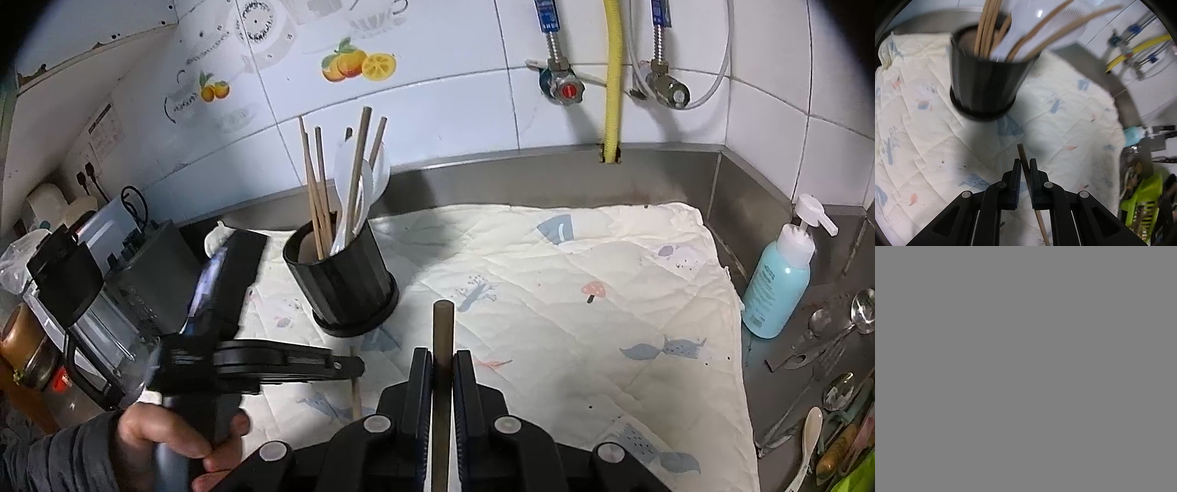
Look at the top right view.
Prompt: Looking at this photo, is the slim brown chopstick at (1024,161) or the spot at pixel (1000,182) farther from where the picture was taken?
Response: Looks like the slim brown chopstick at (1024,161).

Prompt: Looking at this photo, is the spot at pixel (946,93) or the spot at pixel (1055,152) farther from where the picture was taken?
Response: Looks like the spot at pixel (1055,152).

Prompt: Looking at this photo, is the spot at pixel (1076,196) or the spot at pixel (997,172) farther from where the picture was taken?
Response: Looks like the spot at pixel (997,172).

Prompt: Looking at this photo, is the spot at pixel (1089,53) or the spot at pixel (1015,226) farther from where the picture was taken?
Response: Looks like the spot at pixel (1089,53).

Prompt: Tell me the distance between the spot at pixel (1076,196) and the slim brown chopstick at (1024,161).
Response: My estimate is 2.5 inches.

